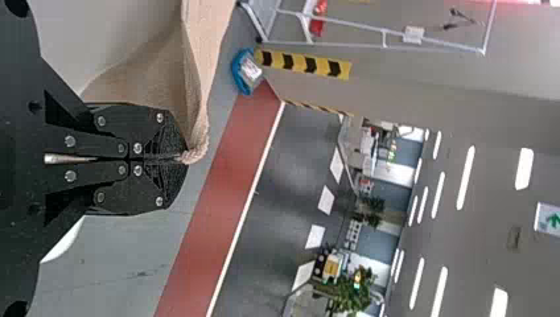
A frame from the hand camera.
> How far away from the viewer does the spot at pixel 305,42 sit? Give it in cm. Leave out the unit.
216.1
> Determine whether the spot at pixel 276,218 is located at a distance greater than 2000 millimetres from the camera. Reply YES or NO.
YES
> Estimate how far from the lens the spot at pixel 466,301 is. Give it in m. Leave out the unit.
3.997
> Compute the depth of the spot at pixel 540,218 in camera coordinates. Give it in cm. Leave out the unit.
228.2
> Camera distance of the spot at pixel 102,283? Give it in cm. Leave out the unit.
152.6
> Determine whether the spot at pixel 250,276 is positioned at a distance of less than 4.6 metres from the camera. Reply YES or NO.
YES
